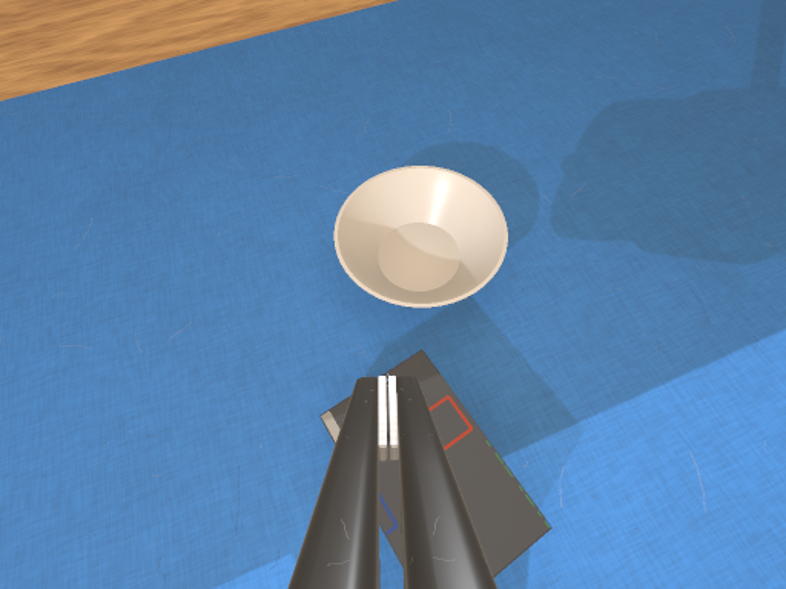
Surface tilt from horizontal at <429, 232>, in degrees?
1 deg.
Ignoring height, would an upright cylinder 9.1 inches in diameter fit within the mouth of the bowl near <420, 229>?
No.
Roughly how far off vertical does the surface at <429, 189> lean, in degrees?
38 deg.
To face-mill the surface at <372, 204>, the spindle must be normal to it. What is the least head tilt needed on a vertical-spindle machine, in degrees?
52 deg.
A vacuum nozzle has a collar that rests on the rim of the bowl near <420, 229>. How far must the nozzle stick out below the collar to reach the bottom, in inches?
1.2 inches.
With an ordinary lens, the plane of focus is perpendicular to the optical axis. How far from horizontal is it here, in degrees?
27 deg.
